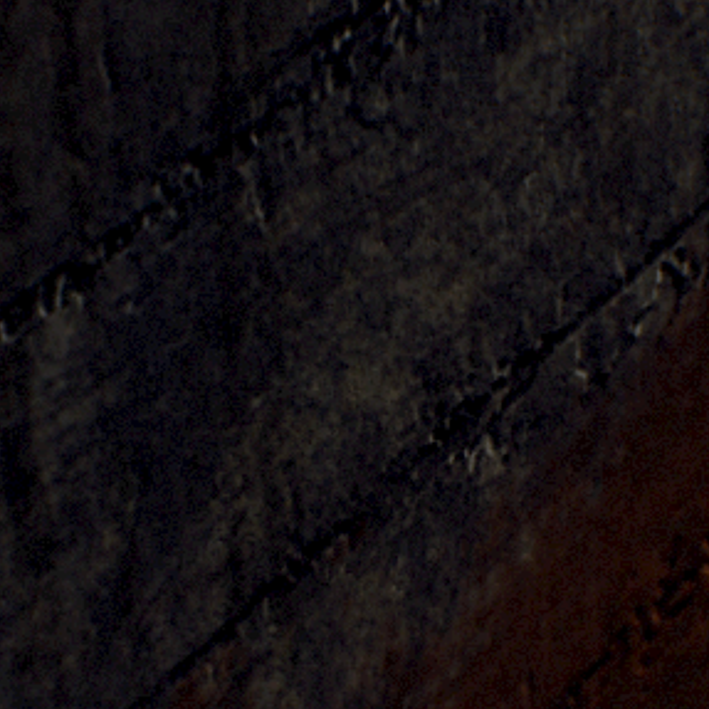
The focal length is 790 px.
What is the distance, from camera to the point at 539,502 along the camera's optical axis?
2.17 ft

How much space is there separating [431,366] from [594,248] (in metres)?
0.17

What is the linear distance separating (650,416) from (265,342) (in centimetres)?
35

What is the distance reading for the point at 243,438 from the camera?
1.91 feet

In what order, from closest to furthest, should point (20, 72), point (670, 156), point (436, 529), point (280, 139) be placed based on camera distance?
point (20, 72), point (280, 139), point (436, 529), point (670, 156)

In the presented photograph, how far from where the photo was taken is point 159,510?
22.1 inches

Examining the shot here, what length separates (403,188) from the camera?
623 mm

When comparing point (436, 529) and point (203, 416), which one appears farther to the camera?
point (436, 529)

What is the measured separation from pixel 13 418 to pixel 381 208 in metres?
0.30

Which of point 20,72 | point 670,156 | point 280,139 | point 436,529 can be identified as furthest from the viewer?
point 670,156

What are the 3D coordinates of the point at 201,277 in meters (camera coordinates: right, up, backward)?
(-0.11, 0.05, -0.57)

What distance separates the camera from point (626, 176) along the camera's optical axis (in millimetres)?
686

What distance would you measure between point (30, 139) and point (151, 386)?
0.17m

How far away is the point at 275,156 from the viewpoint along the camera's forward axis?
0.59 m

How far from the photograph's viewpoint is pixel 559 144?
2.18ft

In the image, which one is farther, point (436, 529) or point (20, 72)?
point (436, 529)

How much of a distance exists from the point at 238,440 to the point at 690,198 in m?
0.44

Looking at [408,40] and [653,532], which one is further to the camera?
[653,532]

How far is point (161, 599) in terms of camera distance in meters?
0.56

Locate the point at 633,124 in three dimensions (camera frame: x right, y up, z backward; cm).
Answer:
(23, 18, -69)

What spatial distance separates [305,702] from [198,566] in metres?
0.14

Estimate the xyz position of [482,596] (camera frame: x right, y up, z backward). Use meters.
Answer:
(0.11, -0.21, -0.65)

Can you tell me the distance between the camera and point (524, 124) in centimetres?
66
